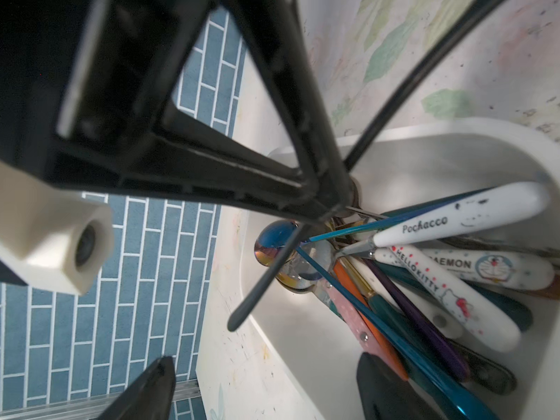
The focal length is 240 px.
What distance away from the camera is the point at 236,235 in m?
0.493

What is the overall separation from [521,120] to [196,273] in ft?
2.133

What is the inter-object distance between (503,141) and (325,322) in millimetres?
193

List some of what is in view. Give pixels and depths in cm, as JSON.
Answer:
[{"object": "plain handle", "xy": [433, 329], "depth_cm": 13.3}, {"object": "red-dotted handle", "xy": [447, 291], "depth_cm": 11.5}, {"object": "storage box", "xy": [483, 126], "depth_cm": 9.6}]

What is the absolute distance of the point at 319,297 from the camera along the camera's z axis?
0.230 meters

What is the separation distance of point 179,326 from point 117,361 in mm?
164

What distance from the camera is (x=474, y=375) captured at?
12.2cm

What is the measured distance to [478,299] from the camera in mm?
105

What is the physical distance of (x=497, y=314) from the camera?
0.322 ft

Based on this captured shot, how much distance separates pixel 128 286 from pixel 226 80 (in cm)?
53.8

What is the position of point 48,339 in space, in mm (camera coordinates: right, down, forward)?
(-526, 273, 488)

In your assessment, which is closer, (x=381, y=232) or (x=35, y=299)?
(x=381, y=232)

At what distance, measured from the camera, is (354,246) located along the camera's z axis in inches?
7.14

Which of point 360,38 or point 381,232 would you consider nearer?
point 381,232

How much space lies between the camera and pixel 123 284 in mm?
550

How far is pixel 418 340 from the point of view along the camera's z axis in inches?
5.41

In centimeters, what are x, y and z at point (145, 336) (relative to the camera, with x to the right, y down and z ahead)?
(-35.9, 31.6, 59.1)

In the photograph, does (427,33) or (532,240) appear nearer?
(532,240)
